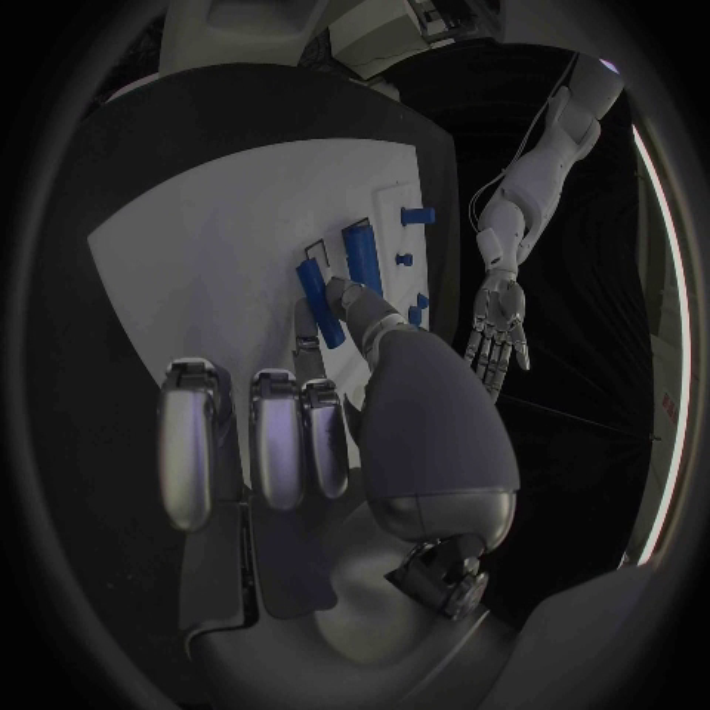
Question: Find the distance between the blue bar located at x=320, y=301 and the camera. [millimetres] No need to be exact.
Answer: 142

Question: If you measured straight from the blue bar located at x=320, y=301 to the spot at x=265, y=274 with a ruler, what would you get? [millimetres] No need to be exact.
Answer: 42

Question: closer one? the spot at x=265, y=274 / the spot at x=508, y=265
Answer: spot at x=265, y=274

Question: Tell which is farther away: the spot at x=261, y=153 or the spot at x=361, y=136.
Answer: spot at x=361, y=136

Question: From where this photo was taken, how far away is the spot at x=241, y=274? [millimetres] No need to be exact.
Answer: 111

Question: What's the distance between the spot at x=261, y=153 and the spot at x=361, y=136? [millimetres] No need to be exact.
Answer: 127

